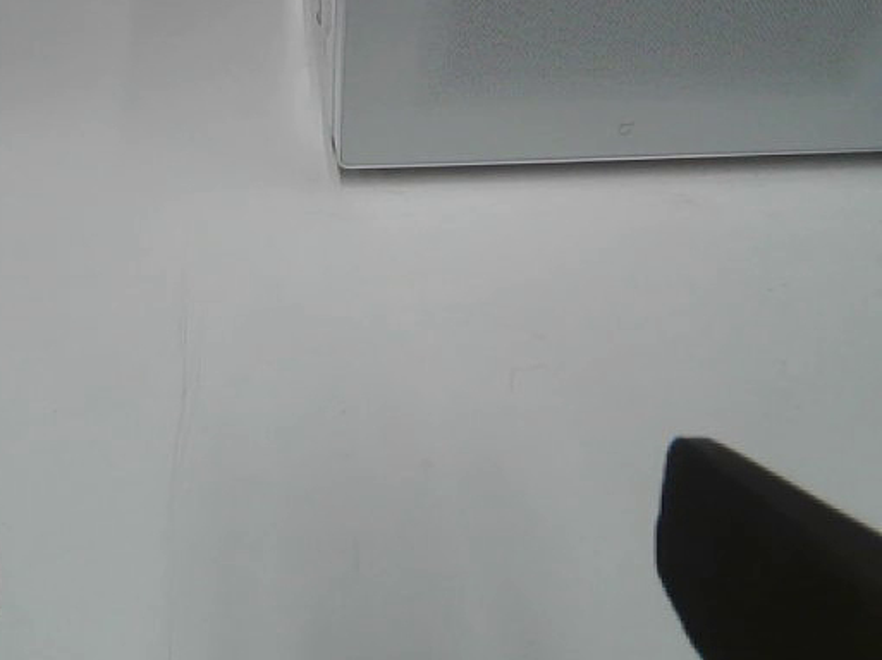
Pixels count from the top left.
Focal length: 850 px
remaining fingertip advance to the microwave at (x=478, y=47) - 15.4in
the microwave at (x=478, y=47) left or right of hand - right
